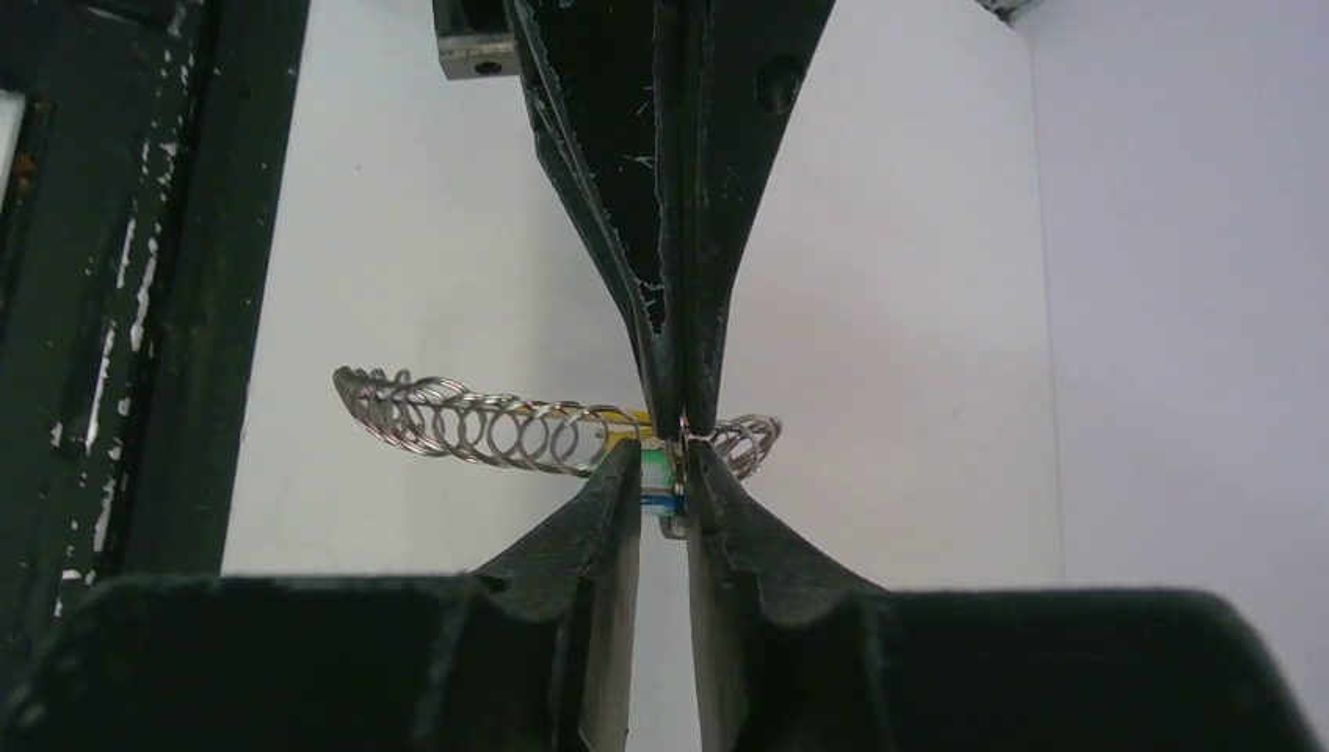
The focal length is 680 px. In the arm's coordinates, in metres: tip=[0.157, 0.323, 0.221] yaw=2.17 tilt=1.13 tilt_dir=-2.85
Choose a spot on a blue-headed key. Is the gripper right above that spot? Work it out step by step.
Blue-headed key: at (660, 478)
Spot straight below the gripper: (658, 454)
Error right in the picture ≈ 0.002 m
Error up in the picture ≈ -0.005 m
Picture right, in the arm's axes = (cos(yaw), sin(yaw)) = (cos(2.17), sin(2.17)) = (-0.564, 0.826)
Picture up, in the arm's axes = (-sin(yaw), cos(yaw)) = (-0.826, -0.564)
Move = error right · picture right + error up · picture up = 0.002 · (-0.564, 0.826) + (-0.005) · (-0.826, -0.564) = (0.003, 0.004) m
Target = tip + move = (0.157, 0.323) + (0.003, 0.004) = (0.160, 0.327) m
Length of the move = √(0.003² + 0.004²) = 0.005 m
Lined up (within 0.02 m)? 0.005 < 0.02, so yes
